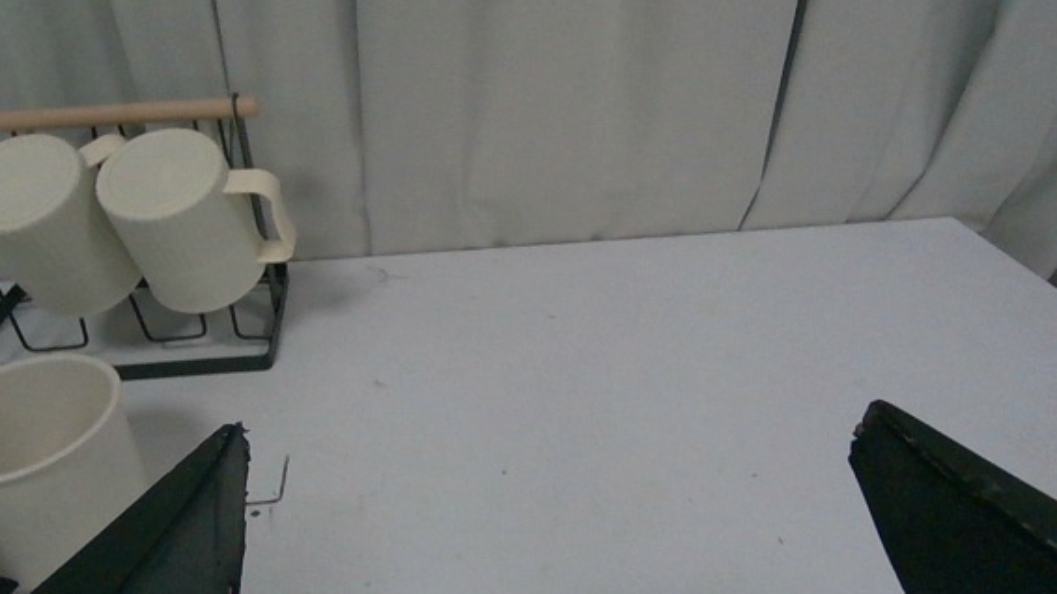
Quick check: width of the cup at (170, 195)? Tell me briefly. -> Somewhere near 3.7 inches.
